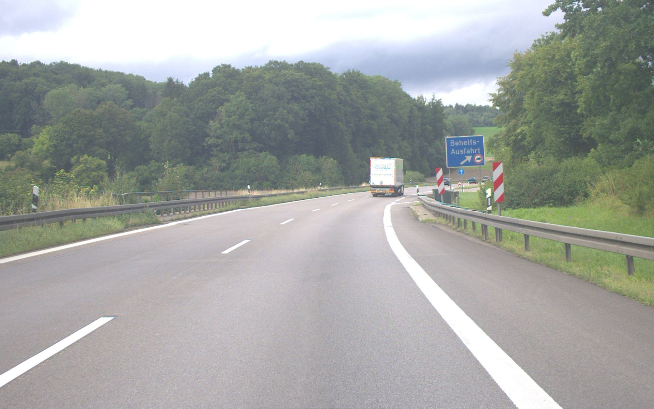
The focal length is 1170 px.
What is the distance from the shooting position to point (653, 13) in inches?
1174

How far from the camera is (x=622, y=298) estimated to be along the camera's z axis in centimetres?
1559

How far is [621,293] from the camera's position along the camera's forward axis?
1601 centimetres

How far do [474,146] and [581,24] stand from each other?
141ft

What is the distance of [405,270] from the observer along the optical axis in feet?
67.6

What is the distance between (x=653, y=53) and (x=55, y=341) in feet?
70.1

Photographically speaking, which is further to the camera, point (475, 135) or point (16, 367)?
point (475, 135)

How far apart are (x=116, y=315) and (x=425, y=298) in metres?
4.39

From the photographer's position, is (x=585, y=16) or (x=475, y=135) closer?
(x=585, y=16)

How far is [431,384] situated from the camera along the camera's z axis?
8.95 metres

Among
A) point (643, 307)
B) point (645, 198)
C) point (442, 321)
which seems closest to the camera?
point (442, 321)

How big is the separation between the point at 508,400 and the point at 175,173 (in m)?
60.7

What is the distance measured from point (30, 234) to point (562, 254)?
11.5 meters

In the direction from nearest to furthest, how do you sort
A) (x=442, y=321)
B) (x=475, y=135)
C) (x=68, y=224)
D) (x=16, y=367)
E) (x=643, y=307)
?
1. (x=16, y=367)
2. (x=442, y=321)
3. (x=643, y=307)
4. (x=68, y=224)
5. (x=475, y=135)

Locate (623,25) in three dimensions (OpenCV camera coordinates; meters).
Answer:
(7.57, -4.39, 29.60)

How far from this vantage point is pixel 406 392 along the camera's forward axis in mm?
8502

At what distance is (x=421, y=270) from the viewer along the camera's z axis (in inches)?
809

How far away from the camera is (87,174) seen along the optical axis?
40.7 m

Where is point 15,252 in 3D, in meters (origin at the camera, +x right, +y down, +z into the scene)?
(-6.25, 1.04, 23.54)

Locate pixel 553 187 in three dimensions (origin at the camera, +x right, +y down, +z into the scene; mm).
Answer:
(9399, -526, 48069)

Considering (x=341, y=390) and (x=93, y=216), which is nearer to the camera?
(x=341, y=390)

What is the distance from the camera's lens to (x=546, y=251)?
82.2 feet

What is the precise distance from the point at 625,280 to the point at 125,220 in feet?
68.7
